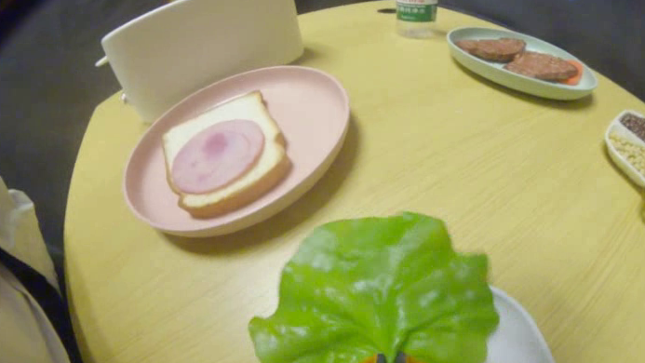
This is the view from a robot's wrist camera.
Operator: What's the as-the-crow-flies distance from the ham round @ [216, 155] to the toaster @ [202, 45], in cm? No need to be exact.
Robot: 17 centimeters
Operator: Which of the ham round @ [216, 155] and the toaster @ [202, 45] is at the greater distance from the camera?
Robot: the toaster
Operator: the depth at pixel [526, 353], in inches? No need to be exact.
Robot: 4 inches
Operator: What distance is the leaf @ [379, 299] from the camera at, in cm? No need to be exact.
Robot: 14 centimeters
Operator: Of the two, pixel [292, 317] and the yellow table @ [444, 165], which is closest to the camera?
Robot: pixel [292, 317]
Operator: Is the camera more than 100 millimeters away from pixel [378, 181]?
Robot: yes
